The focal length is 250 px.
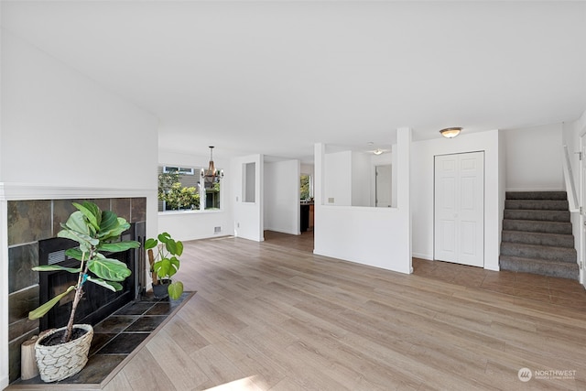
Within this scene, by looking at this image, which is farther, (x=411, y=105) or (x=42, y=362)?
(x=411, y=105)

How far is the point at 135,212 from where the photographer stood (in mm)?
3090

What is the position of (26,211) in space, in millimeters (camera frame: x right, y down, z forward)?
(-1924, 112, 1792)

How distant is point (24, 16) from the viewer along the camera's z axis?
1568 millimetres

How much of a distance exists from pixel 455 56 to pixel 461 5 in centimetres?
60

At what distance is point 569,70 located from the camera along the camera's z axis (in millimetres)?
2180

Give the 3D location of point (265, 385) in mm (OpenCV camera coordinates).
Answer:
(-195, 1332, 1738)

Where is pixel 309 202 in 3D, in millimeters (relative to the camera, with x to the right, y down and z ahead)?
(595, 272, 9227)

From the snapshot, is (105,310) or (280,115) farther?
(280,115)

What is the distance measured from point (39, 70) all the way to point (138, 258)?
213cm

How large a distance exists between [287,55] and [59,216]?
89.9 inches

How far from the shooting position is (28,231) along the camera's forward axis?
1.81 meters

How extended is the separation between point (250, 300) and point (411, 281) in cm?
243

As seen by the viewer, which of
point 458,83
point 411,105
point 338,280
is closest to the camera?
point 458,83

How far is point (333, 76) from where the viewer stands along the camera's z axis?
2336mm

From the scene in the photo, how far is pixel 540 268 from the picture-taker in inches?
161

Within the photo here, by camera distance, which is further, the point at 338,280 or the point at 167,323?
the point at 338,280

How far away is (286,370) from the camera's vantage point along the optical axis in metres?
1.89

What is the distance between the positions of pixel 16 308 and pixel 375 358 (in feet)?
8.72

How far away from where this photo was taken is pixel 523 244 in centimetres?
451

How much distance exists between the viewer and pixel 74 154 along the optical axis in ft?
7.57

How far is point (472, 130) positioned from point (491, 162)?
654mm

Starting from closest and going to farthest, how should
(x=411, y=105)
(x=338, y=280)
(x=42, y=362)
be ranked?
(x=42, y=362)
(x=411, y=105)
(x=338, y=280)
